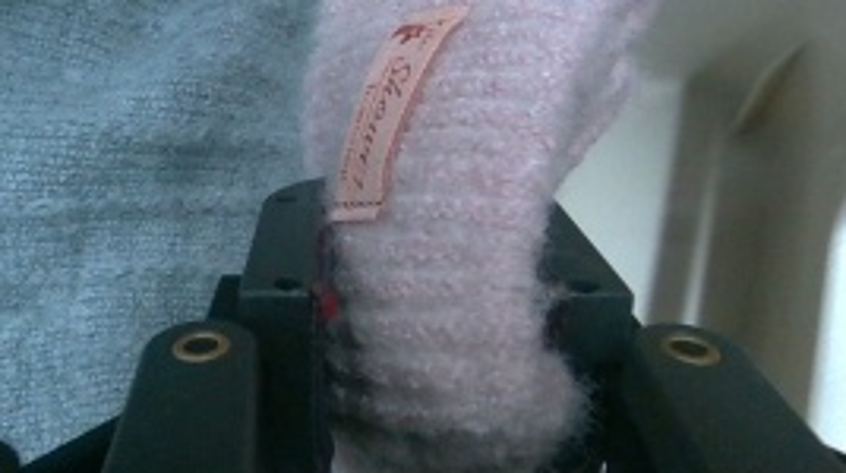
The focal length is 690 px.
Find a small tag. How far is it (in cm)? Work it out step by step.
Location: (393, 83)
Opposite edges: (340, 219), (432, 11)
Apparent span = √((432 − 340)² + (219 − 11)²) = 227 px
Actual span ≈ 3.0 cm
Depth = focal length × actual span / apparent span = 690 × 3.0 / 227 = 9.1 cm
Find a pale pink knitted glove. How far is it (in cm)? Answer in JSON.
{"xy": [459, 408], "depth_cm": 7.9}
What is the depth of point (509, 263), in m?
0.080
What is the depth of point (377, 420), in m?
0.085
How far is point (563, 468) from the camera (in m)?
0.080
